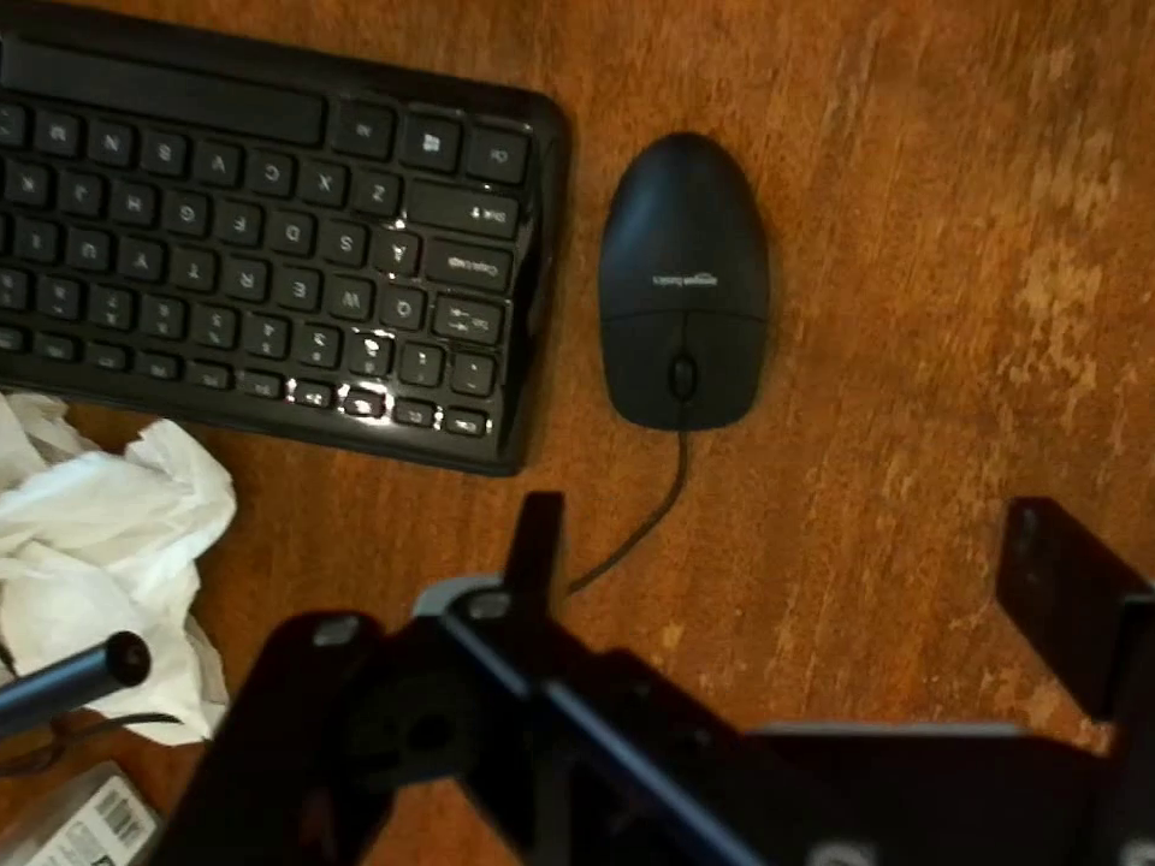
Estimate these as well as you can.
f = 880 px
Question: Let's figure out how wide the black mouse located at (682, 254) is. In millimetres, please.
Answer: Somewhere near 59 millimetres.

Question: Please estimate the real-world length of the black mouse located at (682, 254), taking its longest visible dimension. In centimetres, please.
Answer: Best guess, 10.4 centimetres.

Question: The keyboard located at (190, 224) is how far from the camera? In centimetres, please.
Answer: The depth is 31.1 centimetres.

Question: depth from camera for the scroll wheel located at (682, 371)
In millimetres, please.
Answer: Around 313 millimetres.

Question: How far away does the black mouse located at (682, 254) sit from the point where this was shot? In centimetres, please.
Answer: 29.9 centimetres.

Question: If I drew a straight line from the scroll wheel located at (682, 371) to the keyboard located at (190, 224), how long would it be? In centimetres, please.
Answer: Straight line: 18.1 centimetres.

